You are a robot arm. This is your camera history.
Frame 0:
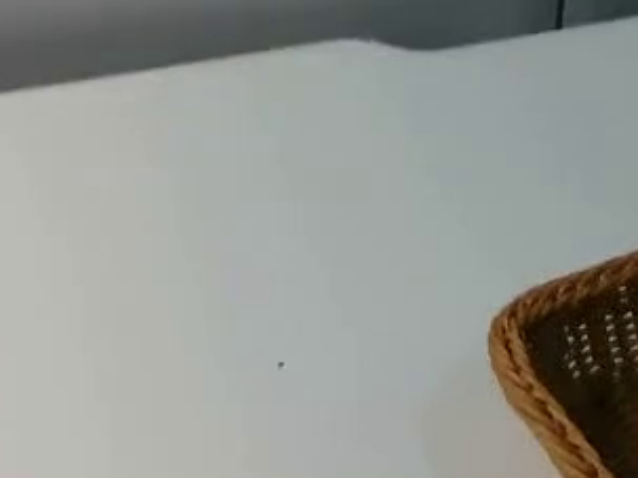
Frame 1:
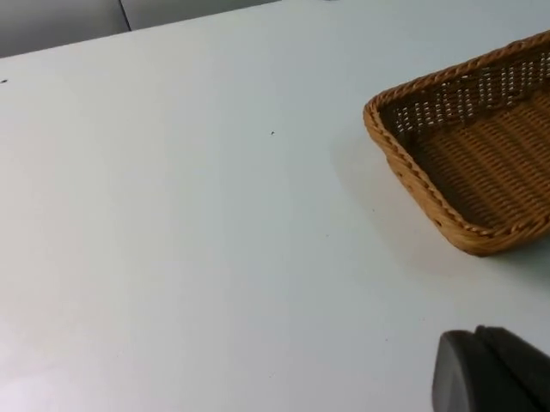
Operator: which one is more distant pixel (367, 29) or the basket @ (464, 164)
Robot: pixel (367, 29)
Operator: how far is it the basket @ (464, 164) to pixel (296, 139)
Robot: about 17.5 centimetres
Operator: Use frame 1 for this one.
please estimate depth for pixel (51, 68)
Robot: about 70.3 centimetres
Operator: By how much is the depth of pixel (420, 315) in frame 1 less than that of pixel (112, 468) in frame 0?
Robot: 13.6 centimetres
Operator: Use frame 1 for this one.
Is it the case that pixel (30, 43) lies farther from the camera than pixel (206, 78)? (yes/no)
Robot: yes
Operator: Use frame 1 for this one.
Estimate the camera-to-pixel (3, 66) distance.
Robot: about 71.7 centimetres
